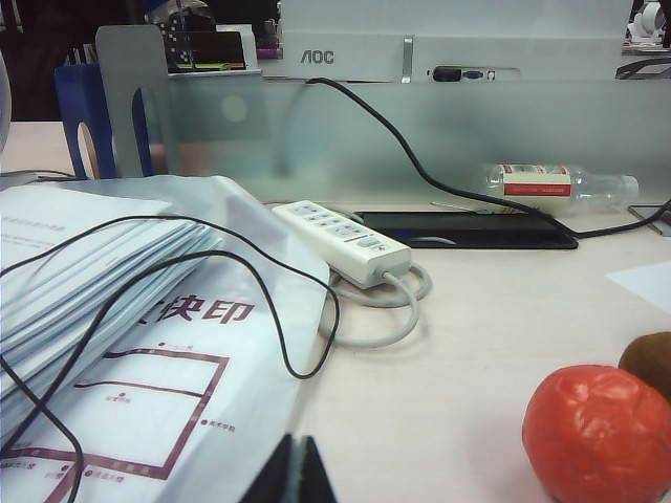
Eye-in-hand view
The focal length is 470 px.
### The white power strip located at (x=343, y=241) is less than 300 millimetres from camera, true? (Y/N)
N

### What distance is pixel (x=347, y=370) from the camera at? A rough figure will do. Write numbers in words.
three hundred sixty-five millimetres

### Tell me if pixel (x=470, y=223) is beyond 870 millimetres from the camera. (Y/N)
N

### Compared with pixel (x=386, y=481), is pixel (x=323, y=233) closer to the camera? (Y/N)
N

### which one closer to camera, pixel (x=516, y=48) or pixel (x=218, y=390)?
pixel (x=218, y=390)

